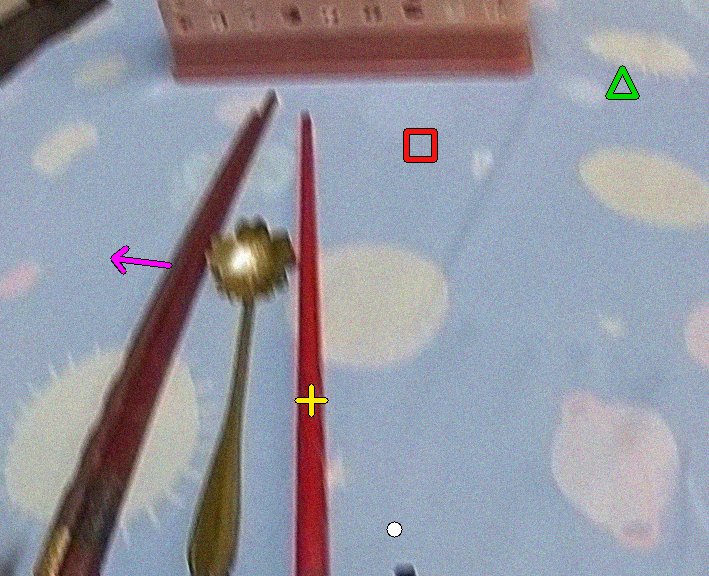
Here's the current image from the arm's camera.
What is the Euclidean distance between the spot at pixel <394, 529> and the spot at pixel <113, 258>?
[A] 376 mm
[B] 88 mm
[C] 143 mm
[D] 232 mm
[C]
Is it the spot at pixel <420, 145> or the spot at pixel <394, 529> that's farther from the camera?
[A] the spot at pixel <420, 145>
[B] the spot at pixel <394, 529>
[A]
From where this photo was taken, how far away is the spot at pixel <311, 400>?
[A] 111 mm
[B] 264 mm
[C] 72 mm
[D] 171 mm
[D]
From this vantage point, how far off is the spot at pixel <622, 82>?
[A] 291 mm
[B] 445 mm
[A]
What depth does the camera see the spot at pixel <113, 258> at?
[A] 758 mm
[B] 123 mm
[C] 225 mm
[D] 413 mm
[C]
